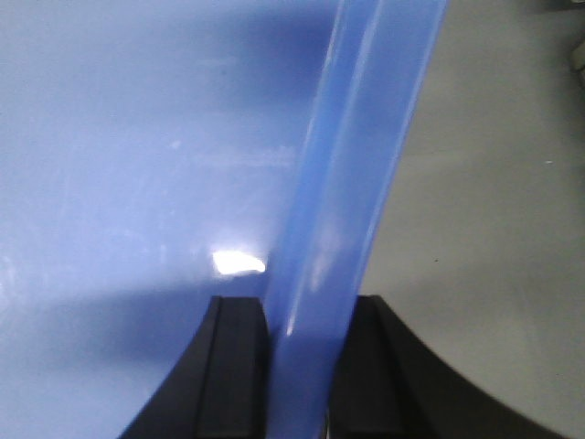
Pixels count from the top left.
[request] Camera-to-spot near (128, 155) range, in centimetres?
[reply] Estimated at 15.4cm.
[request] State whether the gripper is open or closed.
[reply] The gripper looks mostly closed, with its fingers close together around the blue rim.
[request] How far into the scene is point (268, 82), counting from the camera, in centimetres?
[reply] Roughly 15.9cm from the viewpoint.
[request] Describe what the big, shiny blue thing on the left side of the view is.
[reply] It is a smooth, glossy blue surface with a raised, curved rim, like part of a bin or tray.
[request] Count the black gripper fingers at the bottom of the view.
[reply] Two fingers.
